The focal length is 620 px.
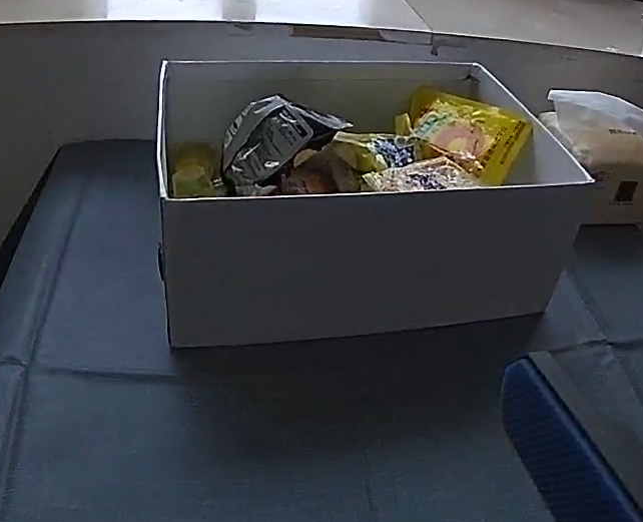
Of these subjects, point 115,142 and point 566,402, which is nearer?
point 566,402

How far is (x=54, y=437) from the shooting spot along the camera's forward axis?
33.4 centimetres

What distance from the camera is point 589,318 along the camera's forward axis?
1.525 ft

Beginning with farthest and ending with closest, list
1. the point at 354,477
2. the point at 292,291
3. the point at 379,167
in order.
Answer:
the point at 379,167 → the point at 292,291 → the point at 354,477

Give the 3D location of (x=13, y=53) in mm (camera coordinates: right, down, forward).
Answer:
(-303, -200, 528)

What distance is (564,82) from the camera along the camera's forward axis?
62.6 cm

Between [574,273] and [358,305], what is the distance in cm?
22.1

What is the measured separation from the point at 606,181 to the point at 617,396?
0.717ft

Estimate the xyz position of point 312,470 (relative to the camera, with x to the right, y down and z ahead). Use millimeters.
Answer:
(-3, 122, 345)

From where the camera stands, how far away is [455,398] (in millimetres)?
397

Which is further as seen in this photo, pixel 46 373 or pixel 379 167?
pixel 379 167

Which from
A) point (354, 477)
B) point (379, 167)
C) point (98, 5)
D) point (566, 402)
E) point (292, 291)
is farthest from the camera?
point (98, 5)

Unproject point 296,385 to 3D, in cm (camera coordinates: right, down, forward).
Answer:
(-1.5, 8.0, 39.3)

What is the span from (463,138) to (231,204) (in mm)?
238

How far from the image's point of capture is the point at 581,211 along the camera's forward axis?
40.4cm

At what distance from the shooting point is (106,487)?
0.316 m

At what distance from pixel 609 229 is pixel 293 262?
0.361m

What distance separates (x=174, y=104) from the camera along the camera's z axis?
19.80 inches

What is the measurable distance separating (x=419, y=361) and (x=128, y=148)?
366 millimetres

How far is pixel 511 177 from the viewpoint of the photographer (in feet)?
1.645

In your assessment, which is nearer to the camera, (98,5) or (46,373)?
(46,373)

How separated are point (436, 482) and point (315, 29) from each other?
16.47 inches

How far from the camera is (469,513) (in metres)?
0.330
